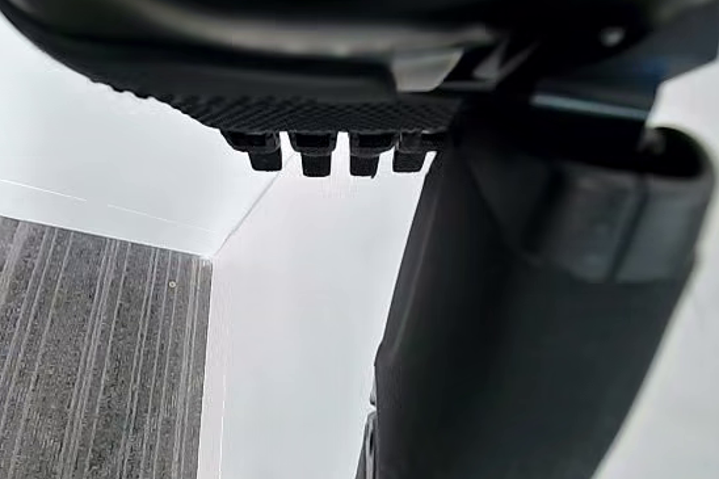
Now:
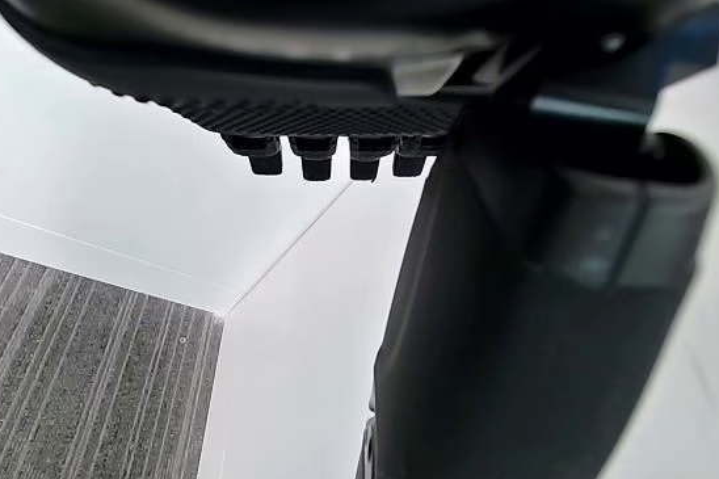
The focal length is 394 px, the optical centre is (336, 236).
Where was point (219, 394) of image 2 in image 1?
[214, 332]
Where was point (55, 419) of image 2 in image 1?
[54, 368]
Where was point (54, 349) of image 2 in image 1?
[41, 302]
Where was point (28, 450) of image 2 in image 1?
[31, 399]
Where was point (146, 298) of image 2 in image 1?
[129, 245]
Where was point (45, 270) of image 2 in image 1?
[18, 224]
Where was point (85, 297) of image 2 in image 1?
[65, 248]
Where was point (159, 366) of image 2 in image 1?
[151, 311]
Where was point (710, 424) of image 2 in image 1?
[693, 337]
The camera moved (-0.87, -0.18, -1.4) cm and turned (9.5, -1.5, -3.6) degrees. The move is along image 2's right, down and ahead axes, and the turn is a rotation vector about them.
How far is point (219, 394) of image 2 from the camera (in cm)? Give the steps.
Same point in image 1: (214, 332)
Lens distortion: small
Corrected for the turn = (214, 332) rotated by (-9.5, 1.5, 3.6) degrees = (211, 396)
Disparity in x = 211 − 219 = -8 px, too small to triangulate
Depth ≈ 61.9 cm
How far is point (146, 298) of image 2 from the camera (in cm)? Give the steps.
Same point in image 1: (129, 245)
Lens distortion: small
Corrected for the turn = (129, 245) rotated by (-9.5, 1.5, 3.6) degrees = (137, 298)
Disparity in x = 137 − 146 = -9 px, too small to triangulate
Depth ≈ 67.5 cm
